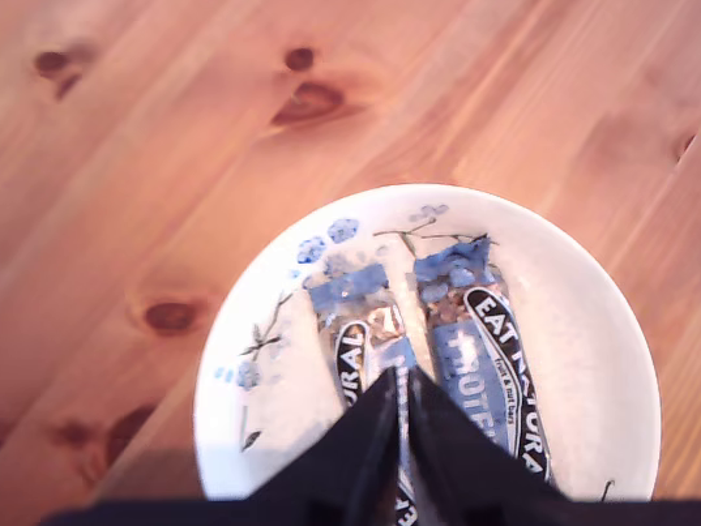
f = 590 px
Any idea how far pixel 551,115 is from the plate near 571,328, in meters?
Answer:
0.116
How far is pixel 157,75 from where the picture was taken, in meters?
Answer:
0.319
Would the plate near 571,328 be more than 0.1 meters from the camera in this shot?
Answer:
yep
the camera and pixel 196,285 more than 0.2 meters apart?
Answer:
yep
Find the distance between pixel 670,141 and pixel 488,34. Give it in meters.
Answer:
0.113
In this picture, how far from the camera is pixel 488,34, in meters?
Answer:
0.320
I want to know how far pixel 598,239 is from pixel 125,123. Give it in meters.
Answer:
0.251
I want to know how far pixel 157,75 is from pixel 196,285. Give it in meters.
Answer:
0.116
